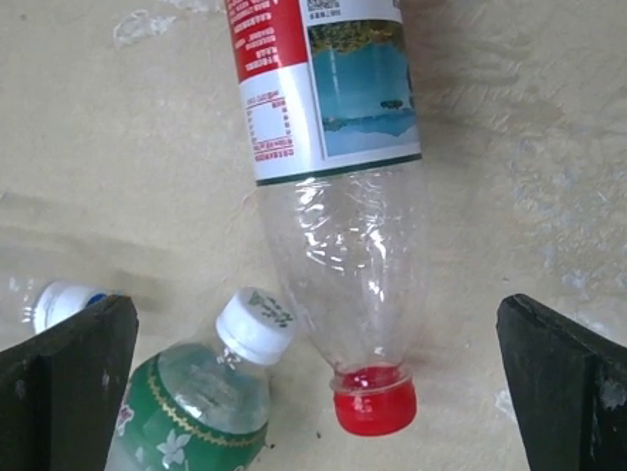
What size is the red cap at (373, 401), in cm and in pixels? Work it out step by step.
Actual size ≈ 3.0 cm
Endpoints: (337, 408), (415, 393)
Size in pixels = √((415 - 337)² + (408 - 393)²) = 79 px
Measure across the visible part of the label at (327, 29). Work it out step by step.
Actual size ≈ 5.8 cm
Endpoints: (232, 45), (400, 18)
Size in pixels = √((400 - 232)² + (45 - 18)²) = 170 px
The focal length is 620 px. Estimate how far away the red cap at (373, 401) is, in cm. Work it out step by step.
Depth = focal length × actual size / size in pixels = 620 × 3.0 / 79 = 23.5 cm
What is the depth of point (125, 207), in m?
0.298
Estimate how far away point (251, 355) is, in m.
0.238
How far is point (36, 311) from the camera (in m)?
0.267
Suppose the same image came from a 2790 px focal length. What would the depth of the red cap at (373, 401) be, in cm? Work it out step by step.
Depth = focal length × actual size / size in pixels = 2790 × 3.0 / 79 = 105.9 cm
